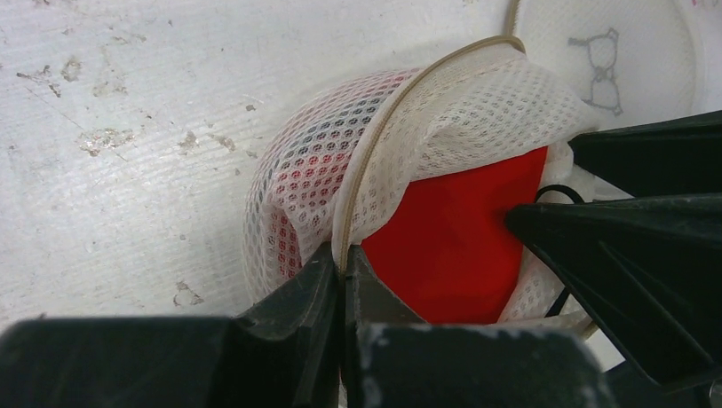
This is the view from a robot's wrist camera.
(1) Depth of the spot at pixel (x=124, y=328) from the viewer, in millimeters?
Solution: 33 mm
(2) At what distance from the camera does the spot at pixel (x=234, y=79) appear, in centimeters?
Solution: 18.4 cm
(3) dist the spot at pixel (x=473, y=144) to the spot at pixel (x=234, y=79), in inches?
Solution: 4.6 in
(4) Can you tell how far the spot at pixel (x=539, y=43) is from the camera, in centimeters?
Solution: 23.3 cm
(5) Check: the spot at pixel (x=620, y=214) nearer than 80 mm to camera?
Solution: No
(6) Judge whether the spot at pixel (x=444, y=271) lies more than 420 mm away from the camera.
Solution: No
